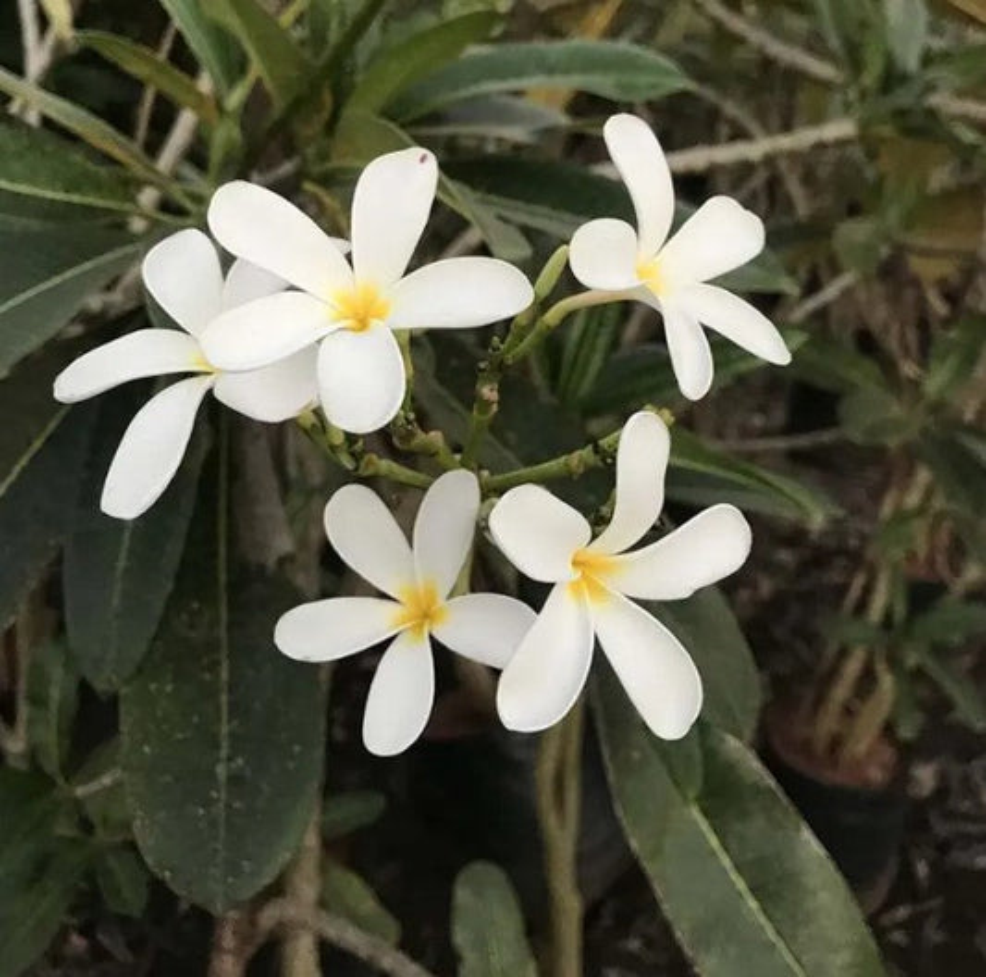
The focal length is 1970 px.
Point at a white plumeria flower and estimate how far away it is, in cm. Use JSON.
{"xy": [352, 289], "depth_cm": 46.9}
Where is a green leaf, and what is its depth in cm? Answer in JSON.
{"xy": [221, 728], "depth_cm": 61.2}
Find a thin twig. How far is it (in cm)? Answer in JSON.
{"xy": [763, 147], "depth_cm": 77.1}
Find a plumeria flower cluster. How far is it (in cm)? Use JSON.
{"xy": [361, 387], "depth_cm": 44.9}
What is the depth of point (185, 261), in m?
0.50
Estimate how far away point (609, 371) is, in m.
0.70
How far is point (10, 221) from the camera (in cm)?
59.5
